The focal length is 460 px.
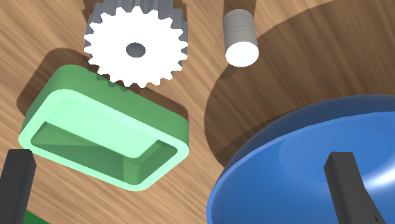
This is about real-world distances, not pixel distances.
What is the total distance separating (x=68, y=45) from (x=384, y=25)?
0.543 feet

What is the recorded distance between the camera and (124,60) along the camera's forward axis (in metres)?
0.230

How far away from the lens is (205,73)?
26.1 cm

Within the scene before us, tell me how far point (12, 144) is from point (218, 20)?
16.9 centimetres

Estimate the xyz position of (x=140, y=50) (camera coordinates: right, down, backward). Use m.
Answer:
(-0.029, -0.031, -0.232)

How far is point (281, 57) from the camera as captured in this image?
25.3cm

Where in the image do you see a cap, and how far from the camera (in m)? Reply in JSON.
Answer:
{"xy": [239, 38], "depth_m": 0.213}

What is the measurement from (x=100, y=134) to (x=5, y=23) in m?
0.094

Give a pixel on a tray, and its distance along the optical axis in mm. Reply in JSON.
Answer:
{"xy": [101, 134], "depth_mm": 294}

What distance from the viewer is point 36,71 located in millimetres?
257

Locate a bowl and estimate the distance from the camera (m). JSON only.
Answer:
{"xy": [295, 194], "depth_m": 0.341}

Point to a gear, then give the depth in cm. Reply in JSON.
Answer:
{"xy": [138, 26], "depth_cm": 21.5}

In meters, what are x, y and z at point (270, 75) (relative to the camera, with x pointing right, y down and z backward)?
(0.042, -0.021, -0.263)

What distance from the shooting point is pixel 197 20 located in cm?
23.4

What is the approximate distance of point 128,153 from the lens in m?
0.310

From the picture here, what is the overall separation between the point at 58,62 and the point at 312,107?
0.141 metres

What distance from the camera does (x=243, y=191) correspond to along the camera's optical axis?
31.5 centimetres

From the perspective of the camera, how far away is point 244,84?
26.8 cm
